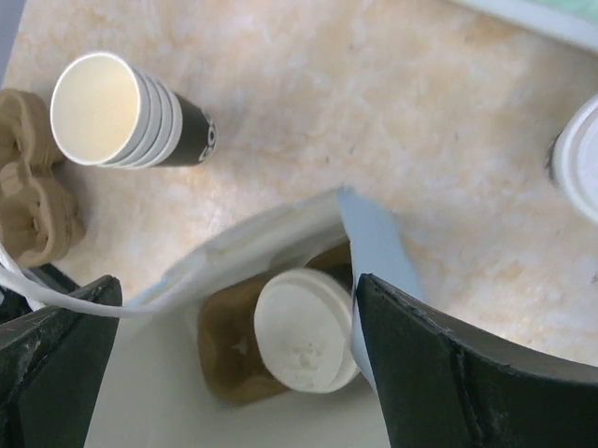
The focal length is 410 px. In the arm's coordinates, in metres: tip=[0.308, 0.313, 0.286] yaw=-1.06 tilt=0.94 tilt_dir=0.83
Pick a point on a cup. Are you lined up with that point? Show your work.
Cup: pixel (597, 154)
Spot straight below the gripper: (352, 250)
Offset right in the image ~ 0.153 m
Offset up in the image ~ 0.062 m
Image right, in the arm's axes = (cos(yaw), sin(yaw)) = (cos(-1.06), sin(-1.06)) = (0.489, -0.872)
Image up, in the arm's axes = (-sin(yaw), cos(yaw)) = (0.872, 0.489)
Move = offset right * image right + offset up * image up = 0.153 * (0.489, -0.872) + 0.062 * (0.872, 0.489) = (0.129, -0.103) m
New position = tip + move = (0.308, 0.313) + (0.129, -0.103) = (0.437, 0.210) m
Length of the move = sqrt(0.129**2 + (-0.103)**2) = 0.165 m
Lined up (within 0.02 m)? 0.165 >= 0.02, so no
